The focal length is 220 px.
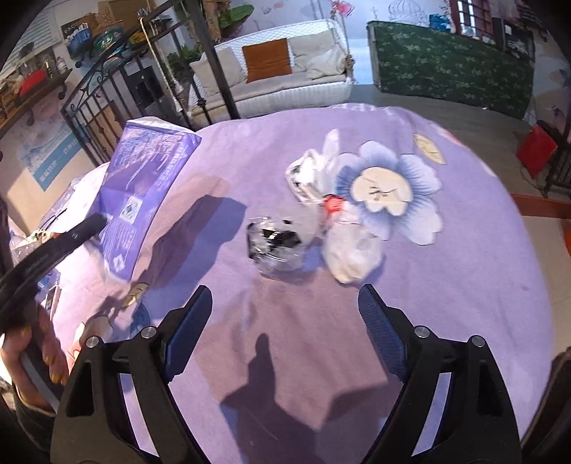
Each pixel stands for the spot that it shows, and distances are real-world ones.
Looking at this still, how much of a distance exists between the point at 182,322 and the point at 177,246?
0.187 m

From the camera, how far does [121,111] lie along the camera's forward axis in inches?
32.91

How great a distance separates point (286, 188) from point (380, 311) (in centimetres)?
19.2

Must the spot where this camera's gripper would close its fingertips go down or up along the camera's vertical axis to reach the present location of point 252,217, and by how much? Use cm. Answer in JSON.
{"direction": "up", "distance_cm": 5.2}

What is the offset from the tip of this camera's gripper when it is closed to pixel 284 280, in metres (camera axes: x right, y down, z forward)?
(-0.004, 0.006, 0.061)

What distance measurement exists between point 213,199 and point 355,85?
2.356 metres

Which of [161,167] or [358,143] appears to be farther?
[358,143]

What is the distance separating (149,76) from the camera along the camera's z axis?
1.144 metres

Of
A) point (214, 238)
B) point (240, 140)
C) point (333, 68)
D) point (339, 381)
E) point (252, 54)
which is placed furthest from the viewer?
point (252, 54)

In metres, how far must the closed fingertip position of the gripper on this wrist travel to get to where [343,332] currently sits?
0.059

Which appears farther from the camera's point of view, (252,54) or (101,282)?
(252,54)

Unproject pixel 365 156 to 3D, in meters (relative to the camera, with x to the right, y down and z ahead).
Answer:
(0.094, -0.091, 0.242)

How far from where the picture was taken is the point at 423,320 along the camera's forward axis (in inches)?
5.18

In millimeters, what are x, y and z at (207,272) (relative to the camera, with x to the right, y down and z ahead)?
(-81, 42, 210)

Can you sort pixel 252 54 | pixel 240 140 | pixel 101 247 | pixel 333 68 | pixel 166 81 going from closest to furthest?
pixel 101 247 → pixel 240 140 → pixel 166 81 → pixel 333 68 → pixel 252 54

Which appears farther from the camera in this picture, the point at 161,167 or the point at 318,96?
the point at 318,96

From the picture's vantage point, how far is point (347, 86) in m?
1.001

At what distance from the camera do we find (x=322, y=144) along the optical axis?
0.274 m

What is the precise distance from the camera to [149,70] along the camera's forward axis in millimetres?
1127

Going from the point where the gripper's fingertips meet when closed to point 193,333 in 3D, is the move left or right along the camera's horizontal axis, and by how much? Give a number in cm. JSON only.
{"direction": "left", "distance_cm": 4.3}

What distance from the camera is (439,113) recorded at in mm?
1244

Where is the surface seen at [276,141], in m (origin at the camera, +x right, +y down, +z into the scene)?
(-0.016, -0.134, 0.306)

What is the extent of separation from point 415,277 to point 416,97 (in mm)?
2124

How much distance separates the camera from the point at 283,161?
0.279m

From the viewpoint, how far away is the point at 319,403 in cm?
11.3

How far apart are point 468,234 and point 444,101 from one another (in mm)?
2144

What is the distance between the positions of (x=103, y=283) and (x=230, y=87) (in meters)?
1.717
